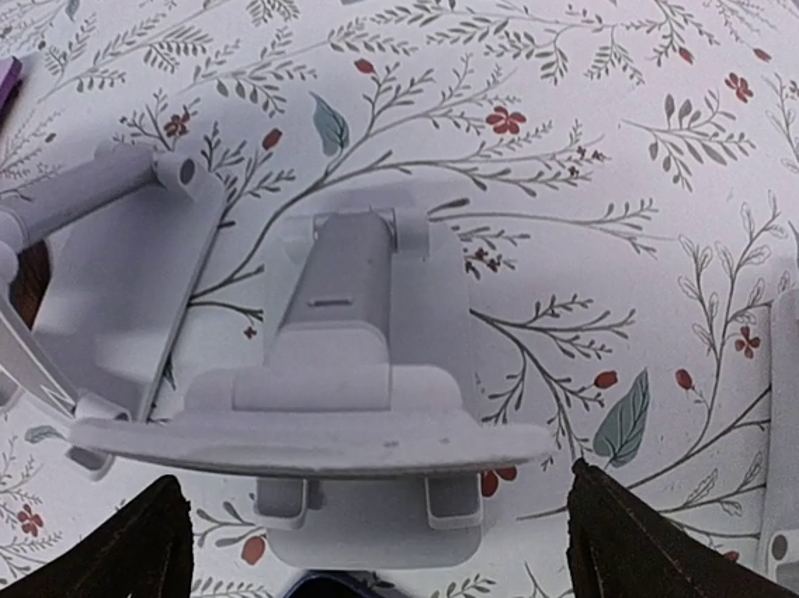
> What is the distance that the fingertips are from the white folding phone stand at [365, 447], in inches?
The white folding phone stand at [365, 447] is located 1.7 inches from the end effector's fingertips.
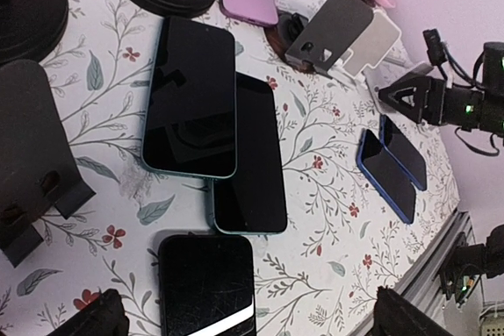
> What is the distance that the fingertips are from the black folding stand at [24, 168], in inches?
The black folding stand at [24, 168] is located 4.7 inches from the end effector's fingertips.
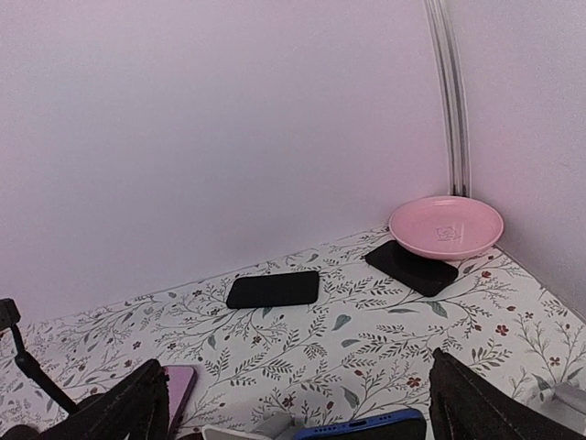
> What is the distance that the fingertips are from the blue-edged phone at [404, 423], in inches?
The blue-edged phone at [404, 423] is located 3.0 inches from the end effector's fingertips.
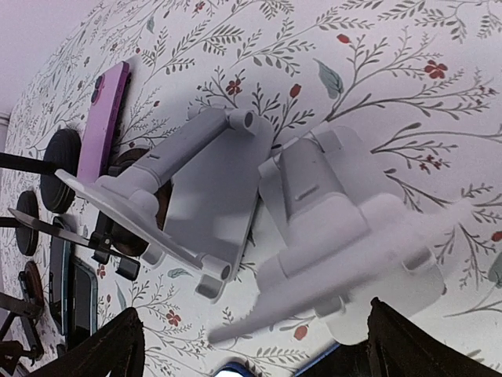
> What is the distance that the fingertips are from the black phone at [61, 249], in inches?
The black phone at [61, 249] is located 10.6 inches from the end effector's fingertips.
